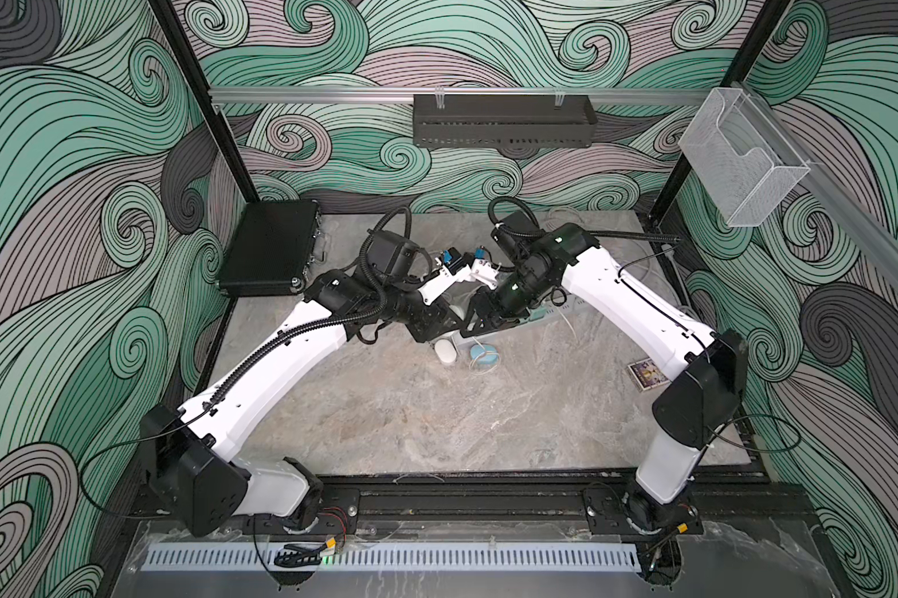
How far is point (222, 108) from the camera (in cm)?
101.1
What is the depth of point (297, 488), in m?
0.618
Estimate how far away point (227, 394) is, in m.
0.428
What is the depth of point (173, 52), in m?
0.875
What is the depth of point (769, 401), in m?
0.859
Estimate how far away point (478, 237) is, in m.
1.186
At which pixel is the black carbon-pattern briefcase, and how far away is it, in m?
(271, 246), 1.090 m
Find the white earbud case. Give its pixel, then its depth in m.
(445, 351), 0.934 m
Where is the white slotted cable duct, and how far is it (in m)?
(622, 554), 0.712 m
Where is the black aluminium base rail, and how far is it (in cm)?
(600, 505), 75.1 cm
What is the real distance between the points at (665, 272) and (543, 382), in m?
0.494
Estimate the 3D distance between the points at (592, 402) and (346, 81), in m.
0.888
